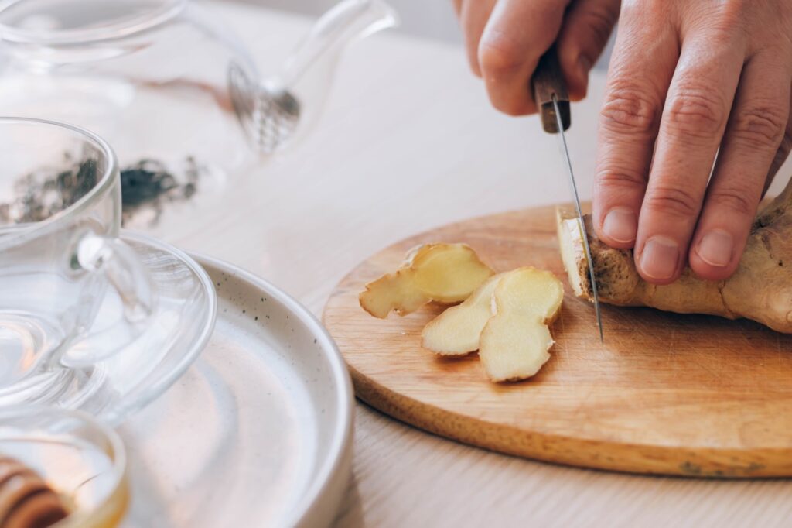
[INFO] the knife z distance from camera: 19.4 inches.
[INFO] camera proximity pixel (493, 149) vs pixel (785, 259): Pixel (785, 259).
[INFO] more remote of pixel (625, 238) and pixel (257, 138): Pixel (257, 138).
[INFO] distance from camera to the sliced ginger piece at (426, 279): 18.1 inches.
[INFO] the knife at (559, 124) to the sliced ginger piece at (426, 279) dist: 3.2 inches.
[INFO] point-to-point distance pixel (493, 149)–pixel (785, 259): 8.0 inches.
